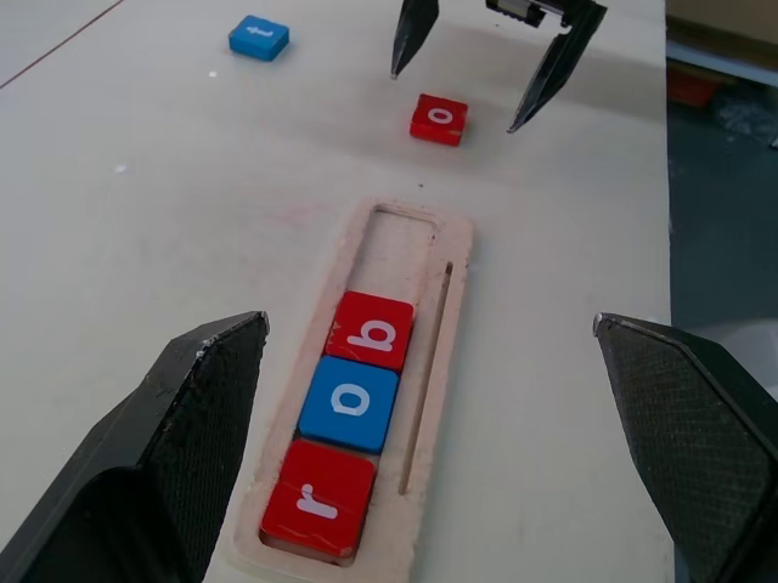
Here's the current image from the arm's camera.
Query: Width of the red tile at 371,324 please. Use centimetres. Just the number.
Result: 3.1
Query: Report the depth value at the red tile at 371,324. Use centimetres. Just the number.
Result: 19.4
